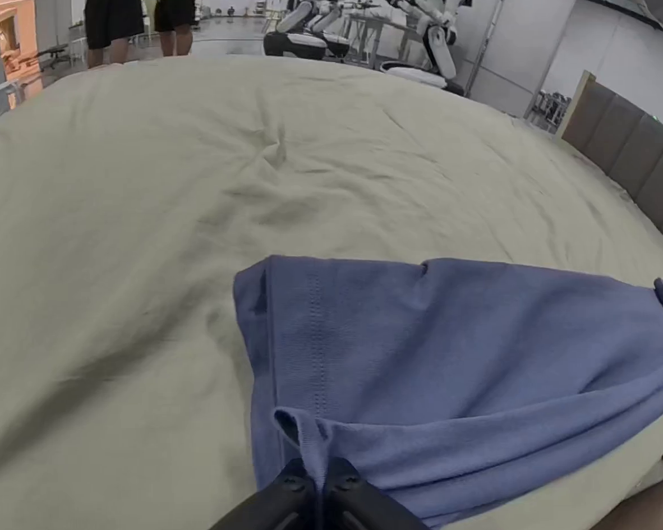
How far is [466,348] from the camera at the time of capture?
0.17 meters

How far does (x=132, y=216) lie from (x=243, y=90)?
1.242 ft

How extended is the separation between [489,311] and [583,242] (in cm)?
28.6

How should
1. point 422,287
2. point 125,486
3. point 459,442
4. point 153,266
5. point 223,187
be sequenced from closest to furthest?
point 125,486, point 459,442, point 153,266, point 422,287, point 223,187

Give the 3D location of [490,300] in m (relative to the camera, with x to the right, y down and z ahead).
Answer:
(0.108, 0.020, 0.199)

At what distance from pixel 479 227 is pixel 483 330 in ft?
0.42

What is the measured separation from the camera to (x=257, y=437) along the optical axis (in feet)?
0.36

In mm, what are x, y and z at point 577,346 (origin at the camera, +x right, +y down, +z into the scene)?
(190, 53, 192)

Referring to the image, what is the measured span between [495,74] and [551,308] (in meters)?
3.63

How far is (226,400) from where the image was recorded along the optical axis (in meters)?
0.12

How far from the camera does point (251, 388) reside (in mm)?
131

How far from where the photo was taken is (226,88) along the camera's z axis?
1.570ft

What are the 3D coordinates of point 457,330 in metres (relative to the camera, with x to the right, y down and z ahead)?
(0.076, 0.037, 0.178)

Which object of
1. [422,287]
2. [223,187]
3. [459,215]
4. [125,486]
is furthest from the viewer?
[459,215]

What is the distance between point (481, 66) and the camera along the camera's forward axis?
291.9 centimetres

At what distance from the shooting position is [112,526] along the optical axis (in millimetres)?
69

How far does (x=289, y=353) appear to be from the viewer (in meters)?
0.14

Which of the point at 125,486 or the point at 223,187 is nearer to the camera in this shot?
the point at 125,486

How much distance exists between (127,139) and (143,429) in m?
0.31

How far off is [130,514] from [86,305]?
0.11 metres

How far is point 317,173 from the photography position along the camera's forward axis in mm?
278

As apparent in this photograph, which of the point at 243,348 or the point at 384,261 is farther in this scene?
the point at 384,261

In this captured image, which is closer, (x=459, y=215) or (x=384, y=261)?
(x=384, y=261)
